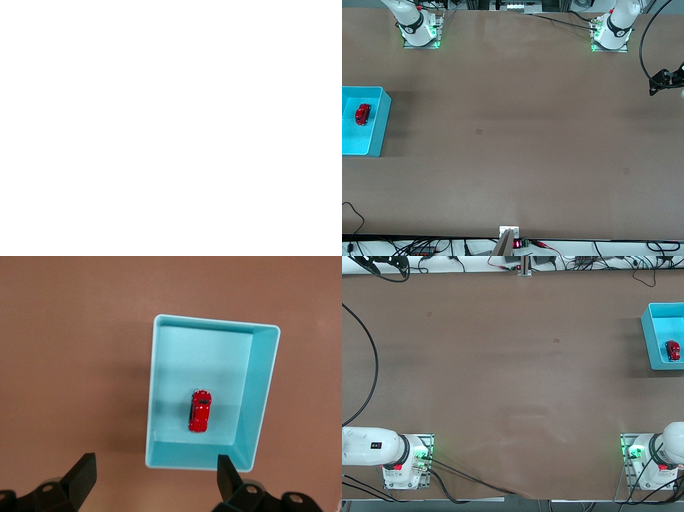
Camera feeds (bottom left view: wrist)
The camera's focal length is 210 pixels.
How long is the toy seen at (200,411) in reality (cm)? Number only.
9.9

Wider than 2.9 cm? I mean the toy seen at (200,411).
yes

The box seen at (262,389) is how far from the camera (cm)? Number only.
43.8

